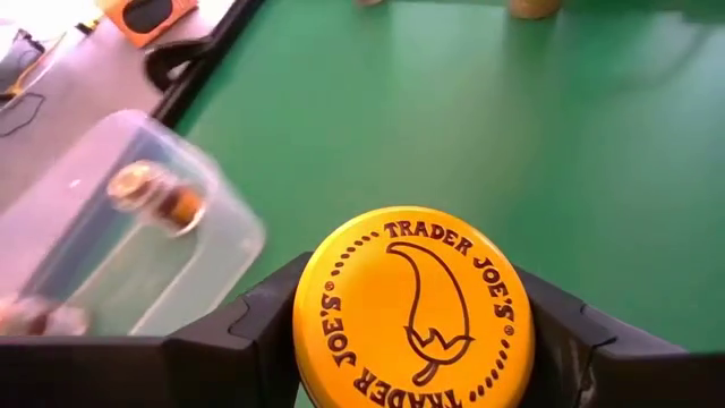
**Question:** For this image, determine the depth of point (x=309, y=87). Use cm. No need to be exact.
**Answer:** 35 centimeters

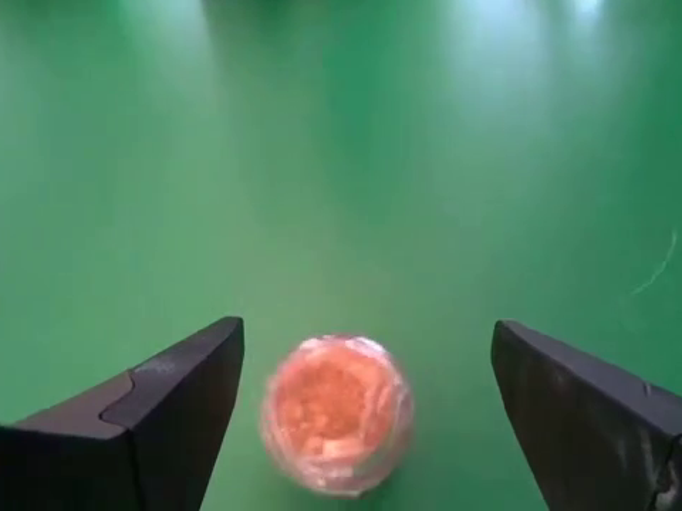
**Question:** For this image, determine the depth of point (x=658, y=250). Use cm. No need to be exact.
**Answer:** 18 centimeters

